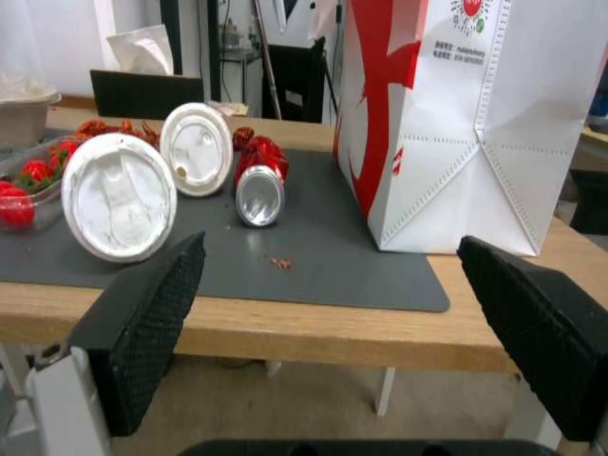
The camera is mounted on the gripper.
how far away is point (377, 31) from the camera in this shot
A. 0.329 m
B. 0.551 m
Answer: A
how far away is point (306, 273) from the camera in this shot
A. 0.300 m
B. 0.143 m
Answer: A
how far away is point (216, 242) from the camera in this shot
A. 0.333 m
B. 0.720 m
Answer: A
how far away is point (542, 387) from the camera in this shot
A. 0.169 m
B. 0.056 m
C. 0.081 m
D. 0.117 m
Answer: C
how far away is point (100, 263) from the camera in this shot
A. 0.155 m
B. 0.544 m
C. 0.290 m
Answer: C
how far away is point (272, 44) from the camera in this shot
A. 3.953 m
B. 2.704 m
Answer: B
